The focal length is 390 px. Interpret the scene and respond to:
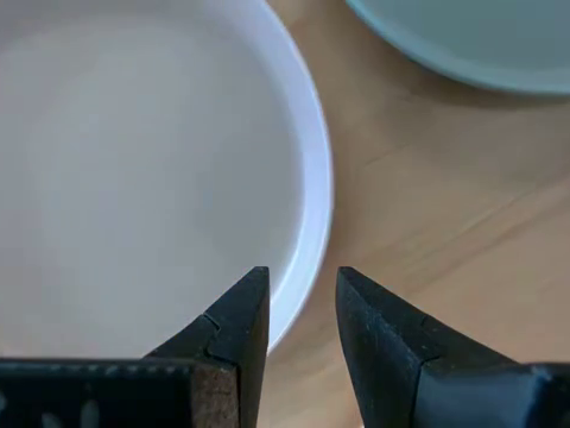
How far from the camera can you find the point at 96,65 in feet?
0.48

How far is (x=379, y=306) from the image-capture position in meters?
0.08

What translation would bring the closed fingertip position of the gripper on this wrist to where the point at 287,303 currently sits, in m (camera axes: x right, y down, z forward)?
(-0.005, 0.015, 0.039)

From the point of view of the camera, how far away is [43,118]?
15.0cm

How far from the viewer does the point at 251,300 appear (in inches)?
3.20

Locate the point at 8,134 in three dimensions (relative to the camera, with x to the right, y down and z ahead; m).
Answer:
(-0.112, -0.032, 0.151)

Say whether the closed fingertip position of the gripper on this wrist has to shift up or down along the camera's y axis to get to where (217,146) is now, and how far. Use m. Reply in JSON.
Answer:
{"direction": "up", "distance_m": 0.046}

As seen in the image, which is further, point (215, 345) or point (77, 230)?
point (77, 230)

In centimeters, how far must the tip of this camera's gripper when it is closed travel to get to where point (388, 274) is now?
5.6

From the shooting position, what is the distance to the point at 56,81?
147 millimetres

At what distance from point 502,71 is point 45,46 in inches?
6.71

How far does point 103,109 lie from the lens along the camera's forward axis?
14.8cm

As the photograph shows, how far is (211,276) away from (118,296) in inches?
1.66

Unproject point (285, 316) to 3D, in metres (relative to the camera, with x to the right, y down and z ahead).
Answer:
(0.000, 0.040, 0.148)

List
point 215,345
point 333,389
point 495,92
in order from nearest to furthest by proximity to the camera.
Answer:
point 215,345 → point 495,92 → point 333,389

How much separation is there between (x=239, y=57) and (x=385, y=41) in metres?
0.05

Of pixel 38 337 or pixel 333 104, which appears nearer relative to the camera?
pixel 333 104

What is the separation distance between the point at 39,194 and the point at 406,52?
0.496 ft

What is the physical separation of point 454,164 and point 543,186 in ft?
0.11

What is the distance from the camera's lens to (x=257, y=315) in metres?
0.08

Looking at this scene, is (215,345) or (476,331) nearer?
(215,345)

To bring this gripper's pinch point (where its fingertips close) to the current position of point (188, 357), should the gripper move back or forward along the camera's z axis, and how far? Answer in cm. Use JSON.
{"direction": "back", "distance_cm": 5.1}

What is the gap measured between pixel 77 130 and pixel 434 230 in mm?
145

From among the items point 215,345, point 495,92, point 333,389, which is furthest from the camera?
point 333,389

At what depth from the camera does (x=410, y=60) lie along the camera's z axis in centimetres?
14.1

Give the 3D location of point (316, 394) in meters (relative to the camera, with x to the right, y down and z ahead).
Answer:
(0.013, 0.076, 0.162)

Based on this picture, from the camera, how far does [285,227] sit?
0.499 ft
